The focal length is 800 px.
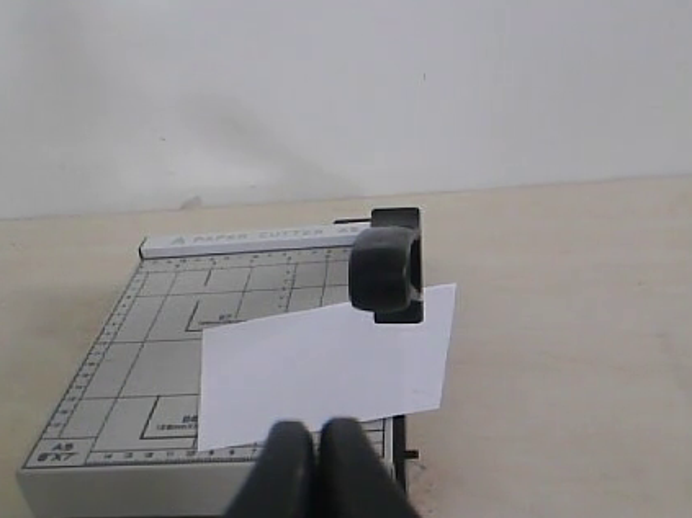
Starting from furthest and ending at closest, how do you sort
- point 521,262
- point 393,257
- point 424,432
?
point 521,262
point 424,432
point 393,257

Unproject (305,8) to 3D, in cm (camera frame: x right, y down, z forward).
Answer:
(-3.2, -19.3, 62.2)

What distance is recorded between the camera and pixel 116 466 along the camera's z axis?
37.5cm

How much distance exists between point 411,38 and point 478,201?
144mm

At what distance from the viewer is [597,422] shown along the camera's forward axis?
0.424 m

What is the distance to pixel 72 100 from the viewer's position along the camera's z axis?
0.680 m

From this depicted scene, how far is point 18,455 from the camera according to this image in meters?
0.449

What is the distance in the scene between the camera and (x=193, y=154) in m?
0.696

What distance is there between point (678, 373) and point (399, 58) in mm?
319

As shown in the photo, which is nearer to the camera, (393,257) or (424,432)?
(393,257)

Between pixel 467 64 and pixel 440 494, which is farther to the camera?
pixel 467 64

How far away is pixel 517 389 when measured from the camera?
45.3 cm

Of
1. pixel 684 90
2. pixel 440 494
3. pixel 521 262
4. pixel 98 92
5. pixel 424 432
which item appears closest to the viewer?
pixel 440 494

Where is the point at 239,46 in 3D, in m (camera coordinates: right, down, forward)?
(-0.085, -0.170, 0.642)

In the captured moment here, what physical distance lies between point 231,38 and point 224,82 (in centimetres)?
3.7

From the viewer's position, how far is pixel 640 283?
1.756 feet

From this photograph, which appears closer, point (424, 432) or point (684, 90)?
point (424, 432)

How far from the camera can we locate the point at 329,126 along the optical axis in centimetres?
67.1

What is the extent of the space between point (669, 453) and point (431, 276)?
0.706 feet

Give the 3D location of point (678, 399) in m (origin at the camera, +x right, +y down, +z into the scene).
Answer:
(0.174, 0.074, 0.433)

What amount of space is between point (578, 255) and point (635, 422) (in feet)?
0.584

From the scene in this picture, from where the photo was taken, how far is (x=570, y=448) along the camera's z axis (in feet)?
1.340

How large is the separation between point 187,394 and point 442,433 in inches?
5.34
